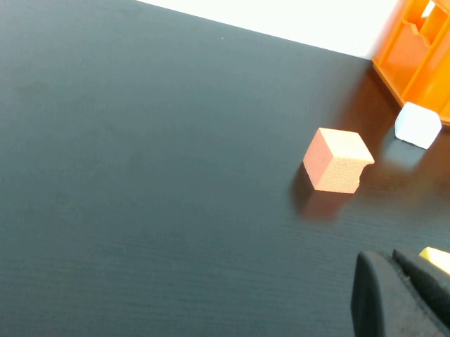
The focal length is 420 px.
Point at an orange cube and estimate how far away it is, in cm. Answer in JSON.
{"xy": [336, 158], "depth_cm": 33.2}
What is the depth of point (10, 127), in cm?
31.8
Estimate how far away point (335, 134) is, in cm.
35.5
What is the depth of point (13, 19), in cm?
44.5
